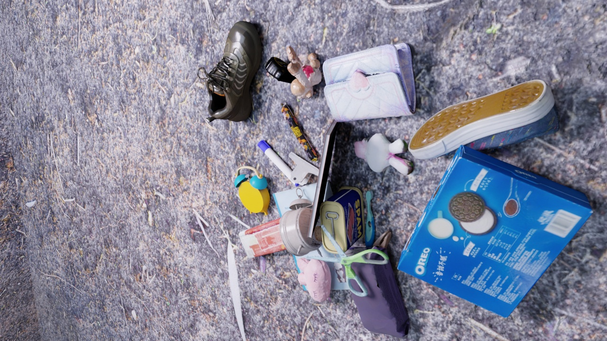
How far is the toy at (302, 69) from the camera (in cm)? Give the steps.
Edges: (292, 47), (294, 95)
Real size across the view ≈ 9.8 cm
Size in pixels = √((294 - 292)² + (95 - 47)²) = 48 px
Focal length ≈ 440 px
Distance = focal length · real size / size in pixels = 440 · 9.8 / 48 = 89.8 cm
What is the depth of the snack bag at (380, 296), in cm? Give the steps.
Edges: (366, 263), (390, 335)
Real size across the view ≈ 15.6 cm
Size in pixels = √((390 - 366)² + (335 - 263)²) = 76 px
Distance = focal length · real size / size in pixels = 440 · 15.6 / 76 = 90.3 cm
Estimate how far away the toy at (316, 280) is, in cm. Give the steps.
Edges: (316, 259), (316, 301)
Real size across the view ≈ 9.7 cm
Size in pixels = 301 - 259 = 42 px
Distance = focal length · real size / size in pixels = 440 · 9.7 / 42 = 101.6 cm
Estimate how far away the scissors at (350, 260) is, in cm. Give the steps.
Edges: (320, 225), (388, 263)
Real size across the view ≈ 15.1 cm
Size in pixels = √((388 - 320)² + (263 - 225)²) = 78 px
Distance = focal length · real size / size in pixels = 440 · 15.1 / 78 = 85.2 cm
